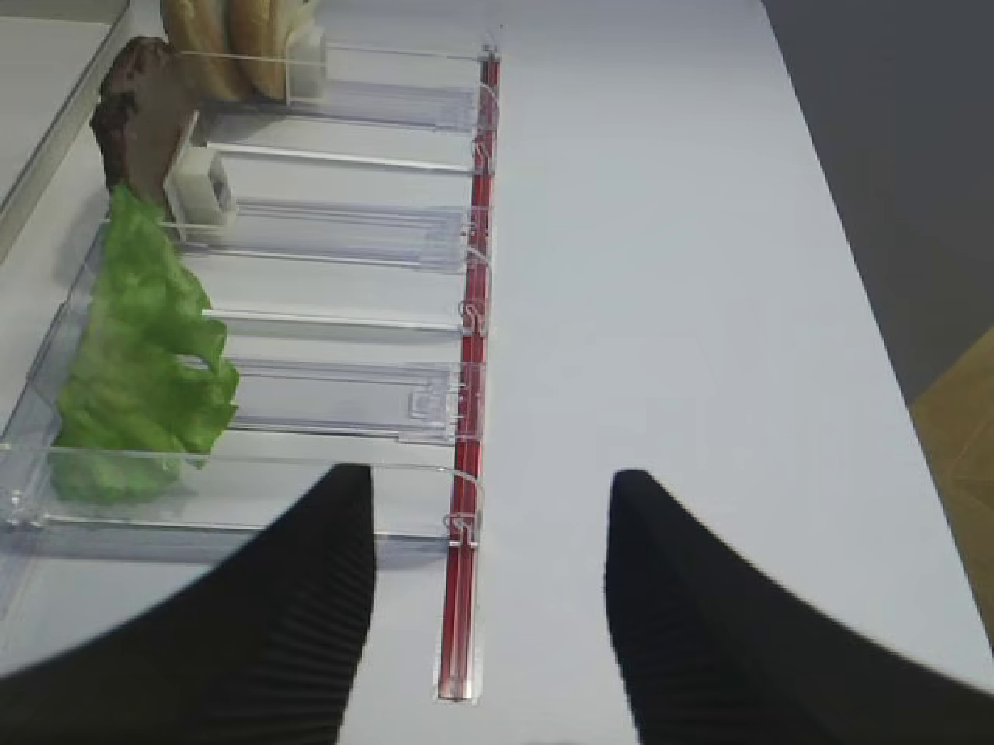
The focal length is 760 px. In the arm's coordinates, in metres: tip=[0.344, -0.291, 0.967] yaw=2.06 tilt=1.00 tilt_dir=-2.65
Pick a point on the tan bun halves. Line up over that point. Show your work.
Tan bun halves: pixel (235, 38)
Where the gripper would land: (488, 712)
Gap right in the picture ≈ -0.136 m
Gap up in the picture ≈ 0.310 m
Picture right, in the arm's axes = (cos(yaw), sin(yaw)) = (cos(2.06), sin(2.06)) = (-0.470, 0.883)
Picture up, in the arm's axes = (-sin(yaw), cos(yaw)) = (-0.883, -0.470)
Move = gap right × picture right + gap up × picture up = -0.136 × (-0.470, 0.883) + 0.310 × (-0.883, -0.470) = (-0.210, -0.266) m
New position = tip + move = (0.344, -0.291) + (-0.210, -0.266) = (0.134, -0.557) m
Distance to move = √((-0.210)² + (-0.266)²) = 0.339 m
Lined up before the move (within 0.02 m)? 0.339 ≥ 0.02, so no
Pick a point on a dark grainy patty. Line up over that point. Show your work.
Dark grainy patty: pixel (132, 117)
Where the gripper would land: (488, 712)
Gap right in the picture ≈ -0.147 m
Gap up in the picture ≈ 0.204 m
Picture right, in the arm's axes = (cos(yaw), sin(yaw)) = (cos(2.06), sin(2.06)) = (-0.470, 0.883)
Picture up, in the arm's axes = (-sin(yaw), cos(yaw)) = (-0.883, -0.470)
Move = gap right × picture right + gap up × picture up = -0.147 × (-0.470, 0.883) + 0.204 × (-0.883, -0.470) = (-0.111, -0.226) m
New position = tip + move = (0.344, -0.291) + (-0.111, -0.226) = (0.233, -0.517) m
Distance to move = √((-0.111)² + (-0.226)²) = 0.252 m
Lined up before the move (within 0.02 m)? 0.252 ≥ 0.02, so no
